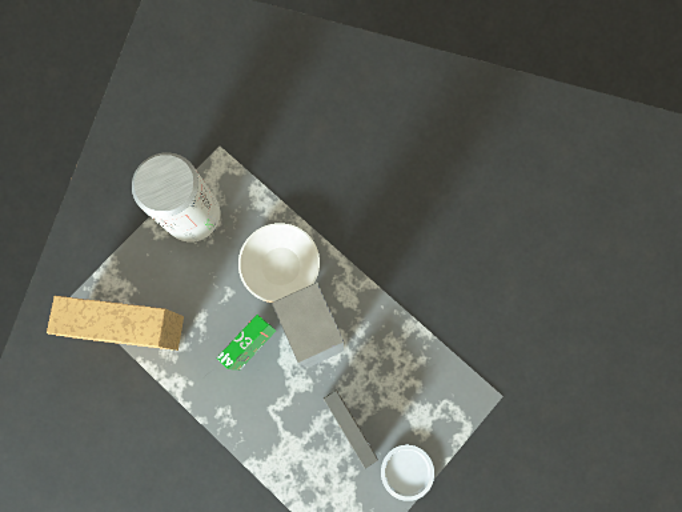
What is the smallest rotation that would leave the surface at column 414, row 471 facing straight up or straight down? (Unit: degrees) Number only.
0
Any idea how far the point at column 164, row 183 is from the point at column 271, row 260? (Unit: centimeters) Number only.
16.1
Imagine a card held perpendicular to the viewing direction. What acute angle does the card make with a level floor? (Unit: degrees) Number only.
11
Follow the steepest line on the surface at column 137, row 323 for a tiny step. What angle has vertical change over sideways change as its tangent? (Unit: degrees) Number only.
0
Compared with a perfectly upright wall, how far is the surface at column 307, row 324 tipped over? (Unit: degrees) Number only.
90
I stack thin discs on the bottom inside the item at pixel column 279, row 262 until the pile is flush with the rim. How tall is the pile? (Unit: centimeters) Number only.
2.1
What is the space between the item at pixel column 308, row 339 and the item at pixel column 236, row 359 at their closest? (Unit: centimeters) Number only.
1.7
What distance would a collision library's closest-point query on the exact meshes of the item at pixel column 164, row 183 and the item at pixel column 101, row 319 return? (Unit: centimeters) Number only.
8.5
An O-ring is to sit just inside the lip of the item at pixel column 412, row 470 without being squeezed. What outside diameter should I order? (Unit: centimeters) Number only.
4.8
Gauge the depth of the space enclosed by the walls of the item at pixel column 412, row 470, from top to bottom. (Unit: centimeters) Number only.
0.8
